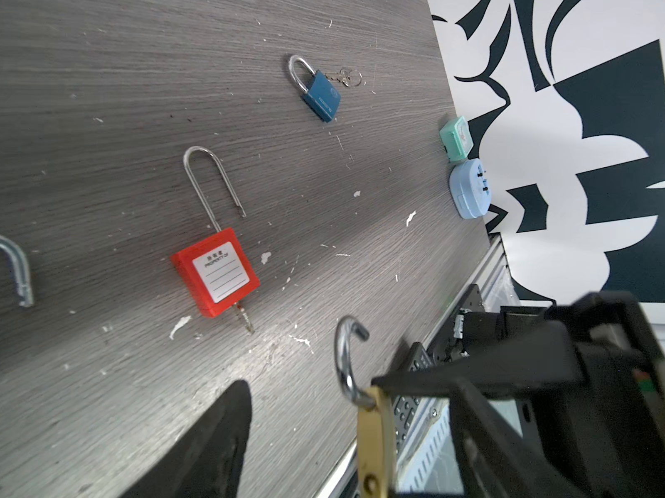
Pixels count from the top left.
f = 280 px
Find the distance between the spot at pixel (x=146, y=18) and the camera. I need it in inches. Close to 7.6in.
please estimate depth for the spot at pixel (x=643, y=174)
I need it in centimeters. Approximately 45.0cm.
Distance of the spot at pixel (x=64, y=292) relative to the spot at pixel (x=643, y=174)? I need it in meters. 0.757m
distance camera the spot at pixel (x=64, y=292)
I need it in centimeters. 15.8cm, roughly.
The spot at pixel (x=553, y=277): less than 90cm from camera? Yep.
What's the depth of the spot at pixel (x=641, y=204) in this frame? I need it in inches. The camera is 18.3in from the spot at pixel (x=641, y=204).
